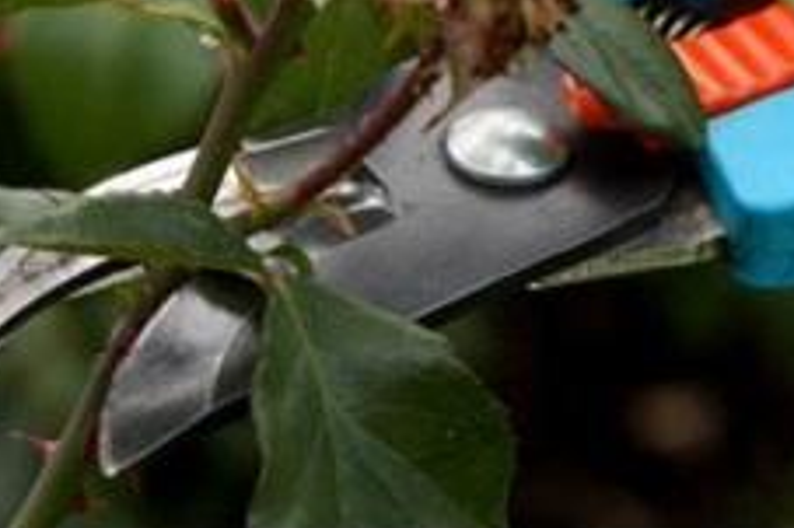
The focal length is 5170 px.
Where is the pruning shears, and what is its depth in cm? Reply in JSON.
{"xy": [606, 197], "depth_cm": 57.7}
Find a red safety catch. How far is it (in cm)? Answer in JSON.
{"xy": [785, 57], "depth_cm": 59.6}
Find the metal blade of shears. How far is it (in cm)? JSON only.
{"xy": [400, 253], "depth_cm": 56.5}
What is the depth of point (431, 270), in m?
0.562
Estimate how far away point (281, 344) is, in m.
0.494
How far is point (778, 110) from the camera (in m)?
0.591
